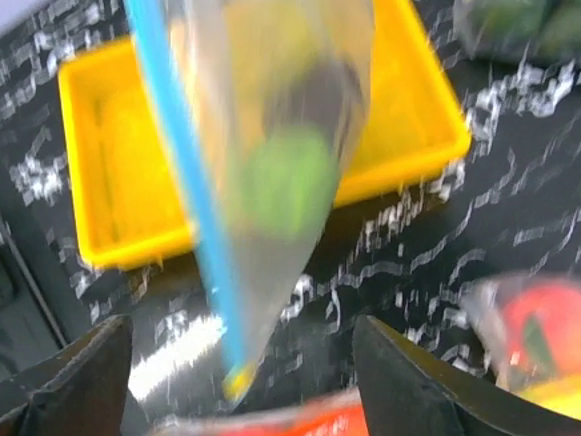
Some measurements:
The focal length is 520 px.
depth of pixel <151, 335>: 50.5 centimetres.
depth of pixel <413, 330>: 47.9 centimetres.
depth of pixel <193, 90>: 19.1 centimetres.
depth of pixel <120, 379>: 12.8 centimetres.
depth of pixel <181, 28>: 19.0 centimetres.
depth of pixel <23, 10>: 70.5 centimetres.
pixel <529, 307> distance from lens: 41.4 centimetres.
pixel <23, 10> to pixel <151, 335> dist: 50.3 centimetres.
